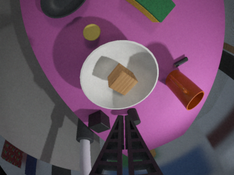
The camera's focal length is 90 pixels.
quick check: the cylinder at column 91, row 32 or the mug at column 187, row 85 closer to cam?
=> The cylinder
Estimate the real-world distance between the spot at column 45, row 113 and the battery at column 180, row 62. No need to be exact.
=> 72 cm
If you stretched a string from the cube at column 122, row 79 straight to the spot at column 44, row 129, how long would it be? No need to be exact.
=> 56 cm
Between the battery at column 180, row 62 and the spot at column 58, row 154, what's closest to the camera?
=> The battery at column 180, row 62
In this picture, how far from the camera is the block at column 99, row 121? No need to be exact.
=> 26 cm
